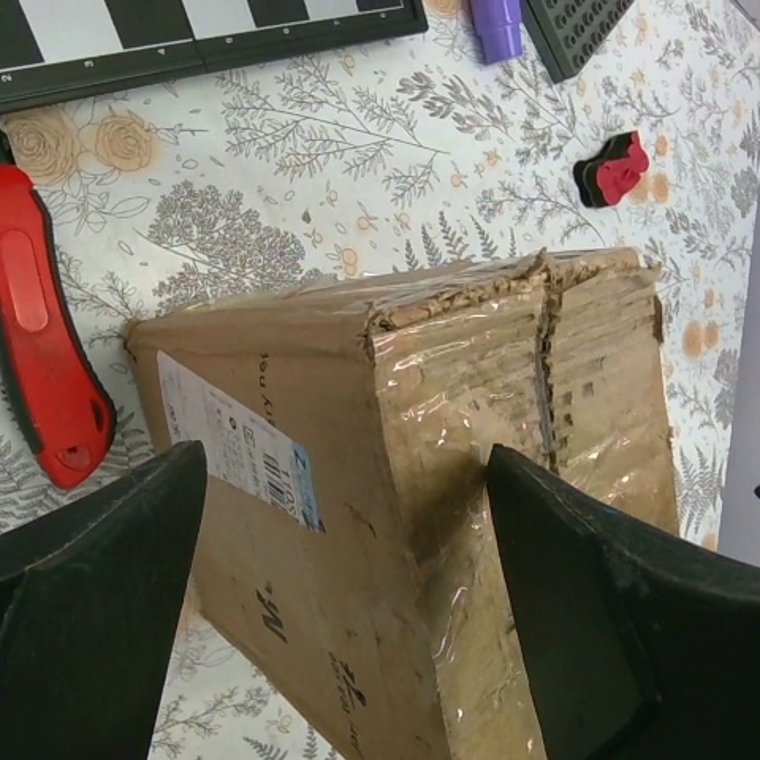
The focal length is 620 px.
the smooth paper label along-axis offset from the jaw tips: 29 mm
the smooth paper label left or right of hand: left
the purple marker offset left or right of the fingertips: right: 104 mm
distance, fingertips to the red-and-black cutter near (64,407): 177 mm
